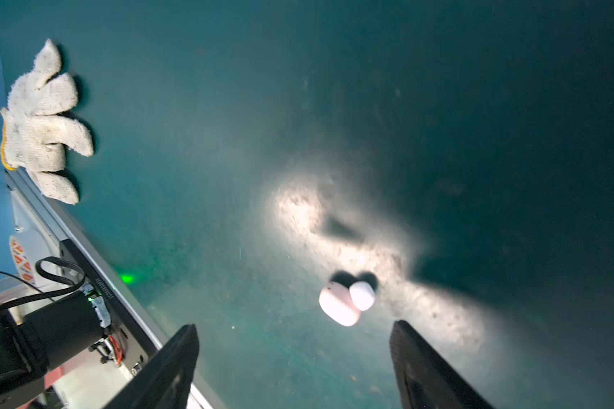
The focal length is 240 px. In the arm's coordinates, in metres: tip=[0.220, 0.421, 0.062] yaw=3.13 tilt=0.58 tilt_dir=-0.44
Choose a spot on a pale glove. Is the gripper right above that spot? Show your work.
Pale glove: pixel (37, 132)
Going straight down, the gripper lands at: (328, 275)
Offset right in the image ≈ -0.318 m
Offset up in the image ≈ 0.073 m
Image right, in the arm's axes = (cos(yaw), sin(yaw)) = (cos(3.13), sin(3.13)) = (-1.000, 0.012)
Image up, in the arm's axes = (-sin(yaw), cos(yaw)) = (-0.012, -1.000)
Move = offset right * image right + offset up * image up = -0.318 * (-1.000, 0.012) + 0.073 * (-0.012, -1.000) = (0.317, -0.077) m
New position = tip + move = (0.220, 0.421) + (0.317, -0.077) = (0.537, 0.344) m
Length of the move = sqrt(0.317^2 + (-0.077)^2) = 0.326 m
Lined up (within 0.02 m)? 0.326 >= 0.02, so no
